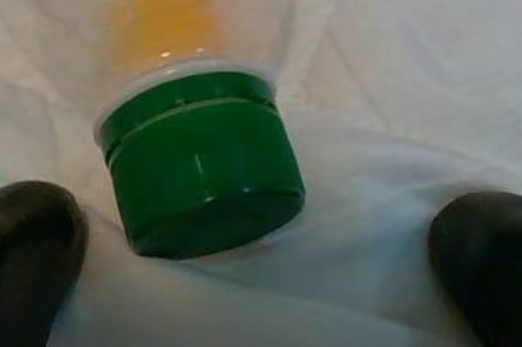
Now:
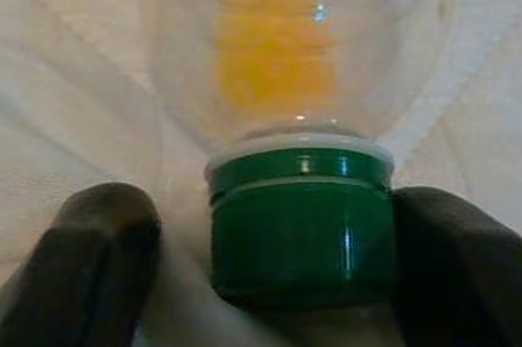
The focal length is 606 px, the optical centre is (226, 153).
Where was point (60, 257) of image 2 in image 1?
on the gripper
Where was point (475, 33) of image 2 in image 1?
out of view
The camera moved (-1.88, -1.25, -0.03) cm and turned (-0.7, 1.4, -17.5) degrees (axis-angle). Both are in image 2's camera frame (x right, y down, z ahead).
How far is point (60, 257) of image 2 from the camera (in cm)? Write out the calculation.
Same point in image 1: it moves with the camera, so can't triangulate
Depth ≈ 7.9 cm
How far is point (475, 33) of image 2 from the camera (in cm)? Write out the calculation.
Same point in image 1: out of view, so can't triangulate
Depth ≈ 12.5 cm
